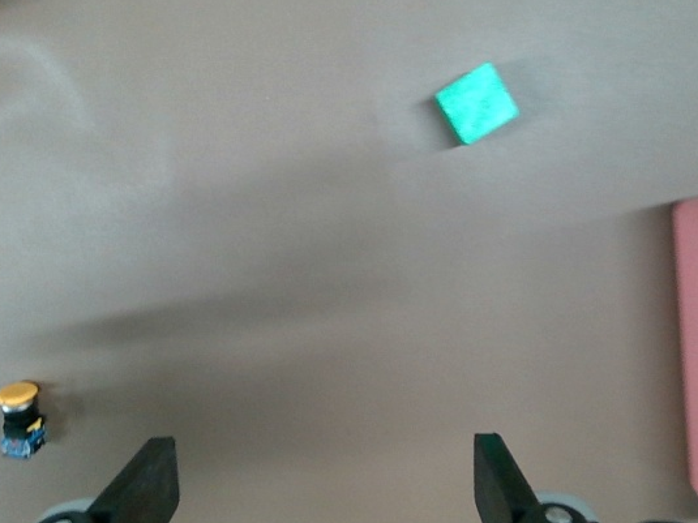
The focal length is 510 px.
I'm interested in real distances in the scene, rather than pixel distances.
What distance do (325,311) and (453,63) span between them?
0.855 feet

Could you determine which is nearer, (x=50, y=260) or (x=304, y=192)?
(x=304, y=192)

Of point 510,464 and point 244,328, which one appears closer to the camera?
point 510,464

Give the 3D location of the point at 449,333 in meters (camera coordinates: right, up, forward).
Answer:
(0.099, -0.071, 0.498)

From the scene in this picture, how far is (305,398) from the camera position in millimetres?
534

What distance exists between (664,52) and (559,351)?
0.921ft

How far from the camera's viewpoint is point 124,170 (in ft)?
1.635

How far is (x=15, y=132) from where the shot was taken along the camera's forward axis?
1.652 feet

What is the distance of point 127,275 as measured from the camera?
52.6cm

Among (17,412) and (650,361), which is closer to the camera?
(650,361)

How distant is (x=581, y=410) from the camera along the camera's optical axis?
501 millimetres

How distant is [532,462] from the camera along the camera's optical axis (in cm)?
52.0

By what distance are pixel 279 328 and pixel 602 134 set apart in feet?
1.159

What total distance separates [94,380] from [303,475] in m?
0.253

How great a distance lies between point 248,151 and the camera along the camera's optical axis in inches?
18.84

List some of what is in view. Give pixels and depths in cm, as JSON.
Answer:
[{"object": "green cube", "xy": [476, 102], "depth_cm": 39.8}, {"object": "button", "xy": [21, 419], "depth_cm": 55.1}]

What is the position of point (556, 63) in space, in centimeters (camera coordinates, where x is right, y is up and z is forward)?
(17.8, 17.0, 42.6)

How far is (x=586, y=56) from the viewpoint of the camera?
42.2cm
